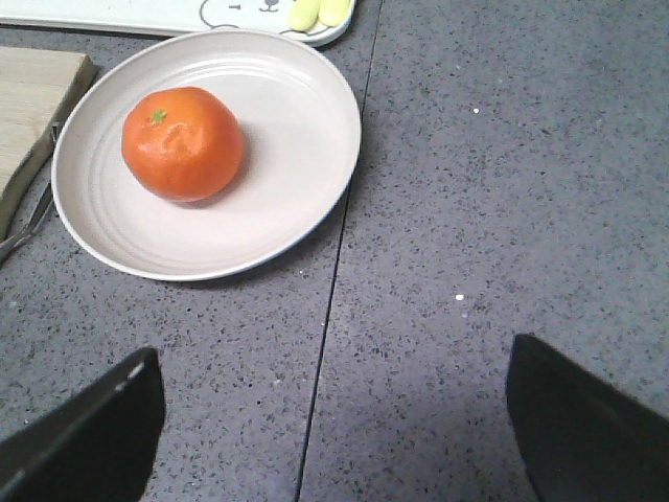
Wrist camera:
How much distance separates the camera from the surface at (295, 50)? The camera is 365 mm from the surface at (295, 50).
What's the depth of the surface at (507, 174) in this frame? Somewhere near 319 mm.
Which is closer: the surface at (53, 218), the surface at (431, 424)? The surface at (431, 424) is in front.
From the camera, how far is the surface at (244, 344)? Maybe 283 mm.
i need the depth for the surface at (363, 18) The surface at (363, 18) sits about 405 mm away.
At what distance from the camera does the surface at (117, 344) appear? Approximately 291 mm.
